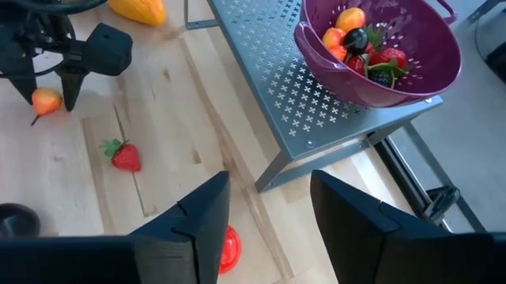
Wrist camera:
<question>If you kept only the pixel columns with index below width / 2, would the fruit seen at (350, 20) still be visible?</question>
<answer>no</answer>
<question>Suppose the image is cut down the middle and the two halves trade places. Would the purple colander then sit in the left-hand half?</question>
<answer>yes</answer>
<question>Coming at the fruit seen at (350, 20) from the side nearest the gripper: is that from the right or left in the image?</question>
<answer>left</answer>
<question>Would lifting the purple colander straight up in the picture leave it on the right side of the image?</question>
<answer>yes</answer>
